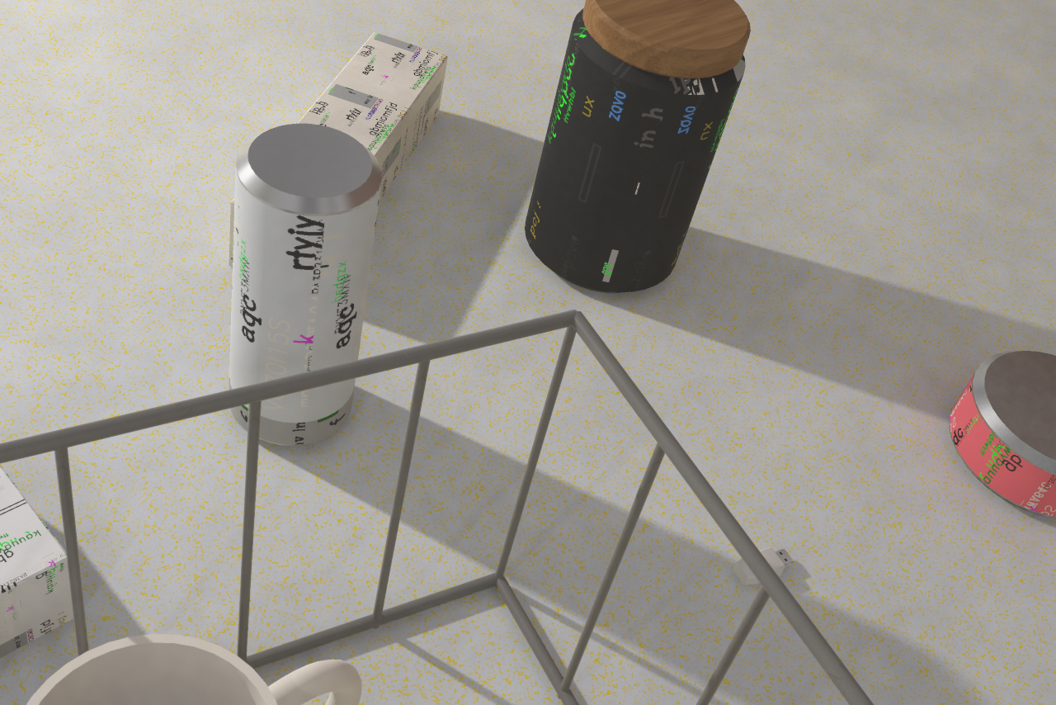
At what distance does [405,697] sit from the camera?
454 mm

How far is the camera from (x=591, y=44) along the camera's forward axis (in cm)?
55.9

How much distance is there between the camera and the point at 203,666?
14.56 inches

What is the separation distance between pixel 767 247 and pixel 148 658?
0.437 meters

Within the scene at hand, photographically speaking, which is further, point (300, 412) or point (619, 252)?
point (619, 252)

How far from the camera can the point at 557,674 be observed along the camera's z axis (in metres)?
0.466

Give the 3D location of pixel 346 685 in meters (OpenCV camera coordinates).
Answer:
(-0.057, 0.104, 0.386)

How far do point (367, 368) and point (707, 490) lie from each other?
0.342 feet

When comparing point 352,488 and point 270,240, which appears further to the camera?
point 352,488

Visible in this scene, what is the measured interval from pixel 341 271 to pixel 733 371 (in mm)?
234

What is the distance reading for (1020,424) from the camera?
573 millimetres

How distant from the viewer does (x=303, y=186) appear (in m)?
0.440

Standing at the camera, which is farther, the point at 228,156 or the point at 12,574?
the point at 228,156

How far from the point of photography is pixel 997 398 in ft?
1.916

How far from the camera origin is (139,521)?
1.596 ft

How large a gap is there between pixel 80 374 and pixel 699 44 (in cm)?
30.6

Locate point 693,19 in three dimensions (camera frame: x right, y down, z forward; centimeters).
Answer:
(7.5, -15.1, 56.0)
